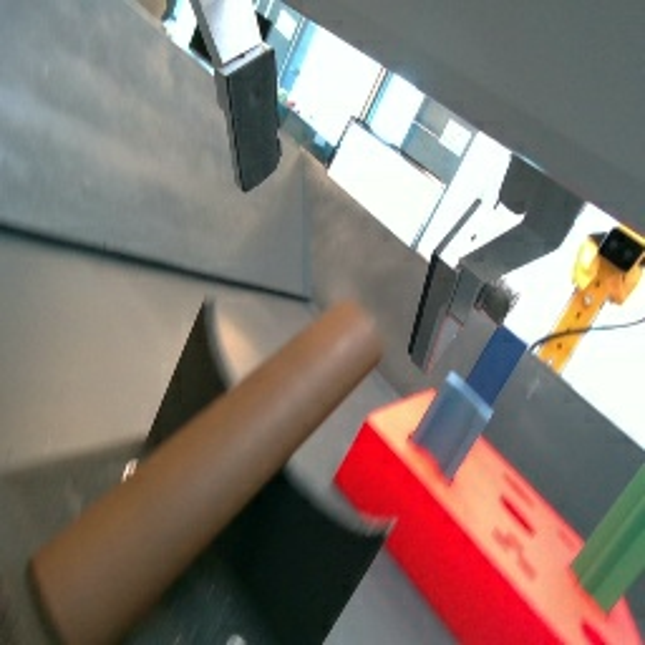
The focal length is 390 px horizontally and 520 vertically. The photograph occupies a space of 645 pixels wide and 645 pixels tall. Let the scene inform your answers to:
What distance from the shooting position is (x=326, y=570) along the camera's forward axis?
162mm

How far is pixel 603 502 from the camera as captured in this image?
469mm

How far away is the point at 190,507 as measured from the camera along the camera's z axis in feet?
0.45

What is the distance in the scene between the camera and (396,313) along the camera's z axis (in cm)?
59.3

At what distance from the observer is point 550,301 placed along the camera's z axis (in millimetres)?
2139

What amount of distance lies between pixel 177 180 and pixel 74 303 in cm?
18.4

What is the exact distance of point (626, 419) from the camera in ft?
7.31

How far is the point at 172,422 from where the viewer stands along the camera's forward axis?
0.20m

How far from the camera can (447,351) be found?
558 mm

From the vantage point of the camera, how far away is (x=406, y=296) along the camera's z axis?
59.1 cm

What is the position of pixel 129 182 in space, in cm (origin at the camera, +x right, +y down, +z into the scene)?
(-17.3, -9.8, 36.4)

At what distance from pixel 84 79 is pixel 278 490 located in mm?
327

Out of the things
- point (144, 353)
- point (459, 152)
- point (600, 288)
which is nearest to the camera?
point (144, 353)

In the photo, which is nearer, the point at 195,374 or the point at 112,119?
the point at 195,374

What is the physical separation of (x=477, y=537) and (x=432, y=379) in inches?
12.11

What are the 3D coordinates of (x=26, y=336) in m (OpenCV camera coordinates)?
(-0.164, 0.006, 0.221)

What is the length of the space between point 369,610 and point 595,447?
402mm

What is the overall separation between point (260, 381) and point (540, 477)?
18.50 inches

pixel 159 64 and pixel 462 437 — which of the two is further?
pixel 159 64

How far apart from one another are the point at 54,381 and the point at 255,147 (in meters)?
0.15

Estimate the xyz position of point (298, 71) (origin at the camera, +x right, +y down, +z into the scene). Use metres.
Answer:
(-0.173, -1.959, 4.076)

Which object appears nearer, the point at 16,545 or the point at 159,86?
the point at 16,545

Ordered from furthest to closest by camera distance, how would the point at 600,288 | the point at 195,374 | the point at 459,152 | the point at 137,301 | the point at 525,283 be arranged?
the point at 459,152 > the point at 525,283 > the point at 600,288 > the point at 137,301 > the point at 195,374
